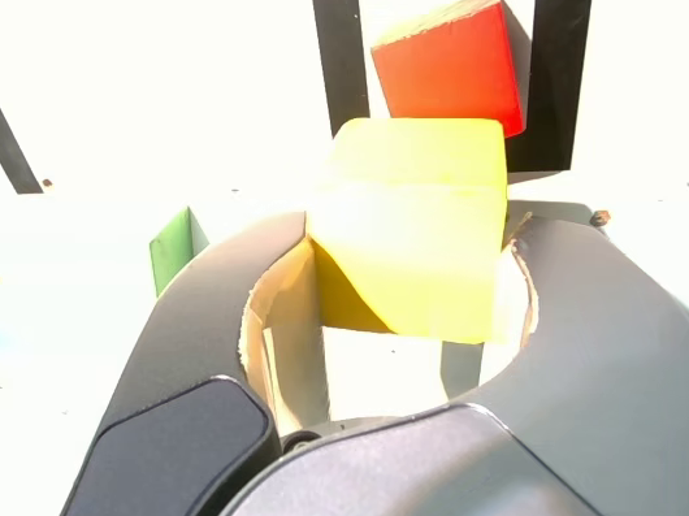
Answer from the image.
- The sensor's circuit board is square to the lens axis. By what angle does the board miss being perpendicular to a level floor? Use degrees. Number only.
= 54
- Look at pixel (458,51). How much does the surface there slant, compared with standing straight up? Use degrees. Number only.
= 88
